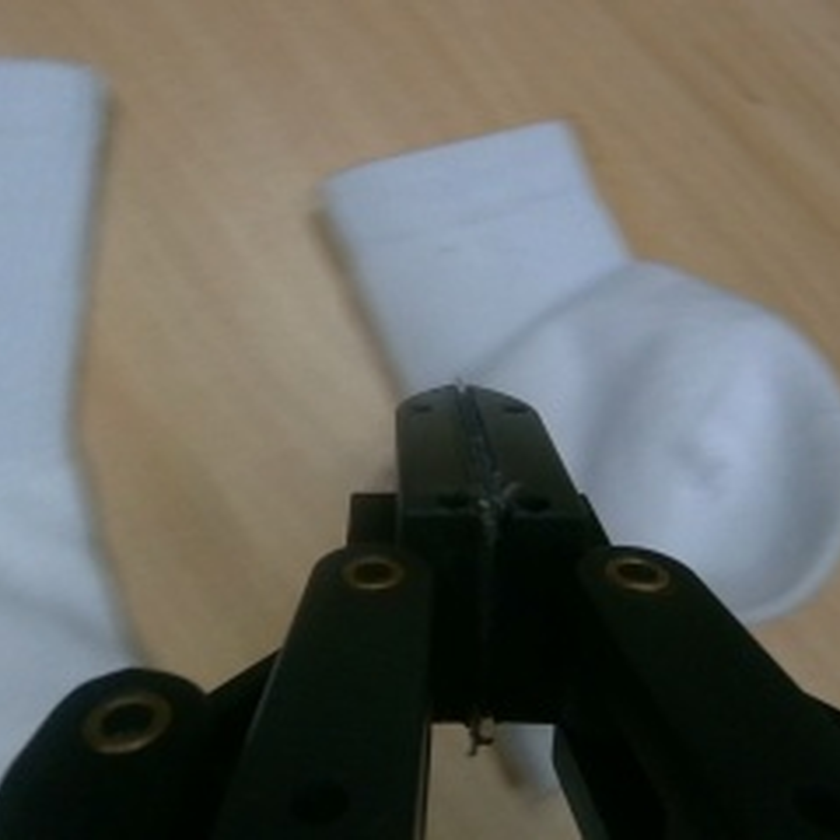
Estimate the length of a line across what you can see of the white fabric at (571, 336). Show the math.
Actual size: about 13.0 cm
Endpoints: (376, 163), (831, 568)
Apparent size = sqrt((831 - 376)^2 + (568 - 163)^2) = 609 px
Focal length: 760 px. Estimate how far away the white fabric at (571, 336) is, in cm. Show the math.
Depth = focal length * actual size / apparent size = 760 * 13.0 / 609 = 16.2 cm
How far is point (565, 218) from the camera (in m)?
0.190
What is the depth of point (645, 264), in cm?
18.1
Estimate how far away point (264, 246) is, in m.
0.180
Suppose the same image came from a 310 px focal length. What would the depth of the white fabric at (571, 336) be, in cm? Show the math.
Depth = focal length * actual size / apparent size = 310 * 13.0 / 609 = 6.6 cm
